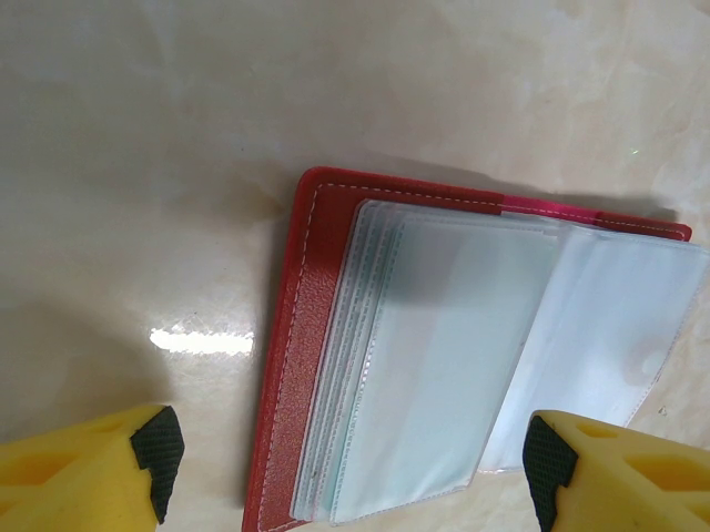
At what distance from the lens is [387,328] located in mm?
106

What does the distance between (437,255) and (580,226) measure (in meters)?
0.054

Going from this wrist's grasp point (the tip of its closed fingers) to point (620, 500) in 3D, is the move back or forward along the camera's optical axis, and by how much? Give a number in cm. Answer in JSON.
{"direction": "back", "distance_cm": 3.2}

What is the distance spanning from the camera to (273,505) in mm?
118

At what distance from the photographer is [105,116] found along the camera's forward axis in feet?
0.245

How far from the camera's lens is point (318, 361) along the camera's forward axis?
10.7 cm

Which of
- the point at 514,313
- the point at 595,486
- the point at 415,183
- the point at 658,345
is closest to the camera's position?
the point at 595,486

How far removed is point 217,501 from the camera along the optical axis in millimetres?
120

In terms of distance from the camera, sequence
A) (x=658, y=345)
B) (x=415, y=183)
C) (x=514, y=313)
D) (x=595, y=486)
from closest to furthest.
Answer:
(x=595, y=486) < (x=415, y=183) < (x=514, y=313) < (x=658, y=345)

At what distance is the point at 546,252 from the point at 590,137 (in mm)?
39

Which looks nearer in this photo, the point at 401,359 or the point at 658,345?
the point at 401,359

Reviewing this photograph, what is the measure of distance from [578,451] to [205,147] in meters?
0.086

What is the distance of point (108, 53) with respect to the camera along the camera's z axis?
0.072 metres

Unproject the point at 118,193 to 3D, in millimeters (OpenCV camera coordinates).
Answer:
(-42, -14, 80)

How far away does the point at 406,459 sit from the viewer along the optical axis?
12.7 centimetres

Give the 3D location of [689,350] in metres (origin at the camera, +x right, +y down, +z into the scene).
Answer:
(0.173, 0.041, 0.219)

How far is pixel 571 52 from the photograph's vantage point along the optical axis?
11.3 centimetres

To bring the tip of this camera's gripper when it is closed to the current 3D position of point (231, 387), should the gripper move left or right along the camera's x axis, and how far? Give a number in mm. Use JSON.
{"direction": "left", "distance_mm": 29}

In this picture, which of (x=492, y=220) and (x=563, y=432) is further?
(x=492, y=220)

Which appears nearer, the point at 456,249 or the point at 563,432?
the point at 563,432

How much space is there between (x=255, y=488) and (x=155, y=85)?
96 millimetres

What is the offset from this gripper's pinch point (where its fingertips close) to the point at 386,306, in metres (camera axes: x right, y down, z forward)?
(0.008, -0.026, 0.010)

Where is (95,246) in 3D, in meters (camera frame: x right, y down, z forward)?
(-0.048, -0.004, 0.082)

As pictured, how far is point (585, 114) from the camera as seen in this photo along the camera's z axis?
4.88 inches

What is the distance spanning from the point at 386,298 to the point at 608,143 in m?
0.090

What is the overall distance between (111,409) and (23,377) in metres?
0.018

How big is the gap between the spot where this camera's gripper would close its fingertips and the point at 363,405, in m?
0.019
